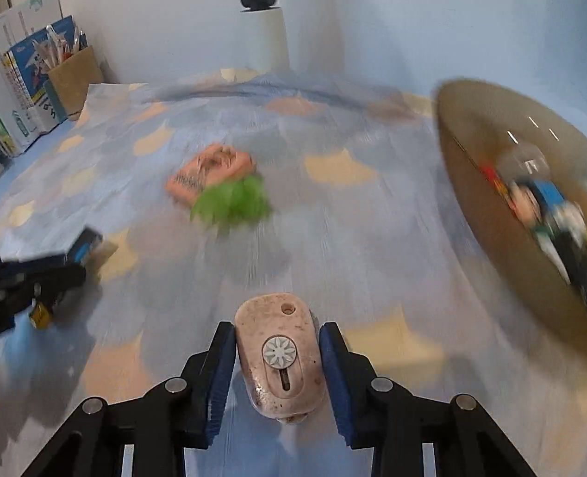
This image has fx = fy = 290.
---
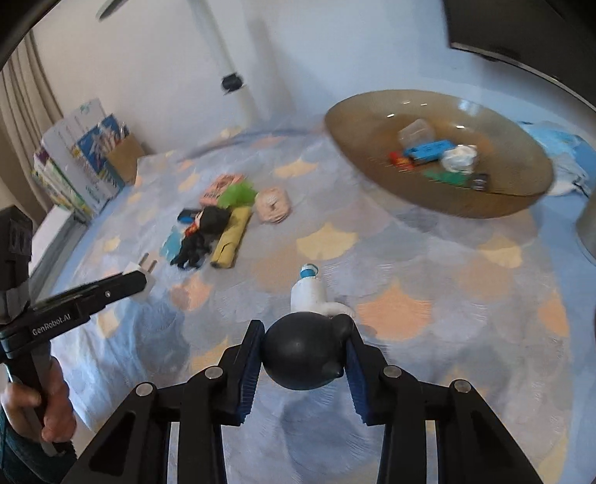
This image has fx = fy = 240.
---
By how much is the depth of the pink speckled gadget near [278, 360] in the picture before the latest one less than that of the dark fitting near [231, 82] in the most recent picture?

21.5 centimeters

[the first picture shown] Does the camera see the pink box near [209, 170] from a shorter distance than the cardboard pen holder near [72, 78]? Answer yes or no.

Yes

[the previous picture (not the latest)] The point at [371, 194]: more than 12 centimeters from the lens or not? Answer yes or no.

Yes

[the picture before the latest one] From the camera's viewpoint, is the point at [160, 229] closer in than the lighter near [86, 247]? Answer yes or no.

No

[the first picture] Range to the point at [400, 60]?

About 27.3 centimeters

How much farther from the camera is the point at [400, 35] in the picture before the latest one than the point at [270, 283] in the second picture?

4.8 centimeters

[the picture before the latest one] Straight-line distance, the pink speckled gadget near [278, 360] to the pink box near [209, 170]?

About 13.7 centimeters

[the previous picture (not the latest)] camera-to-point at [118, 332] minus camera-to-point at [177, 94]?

About -15.8 centimeters

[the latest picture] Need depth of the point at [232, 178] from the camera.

About 30.2 centimeters

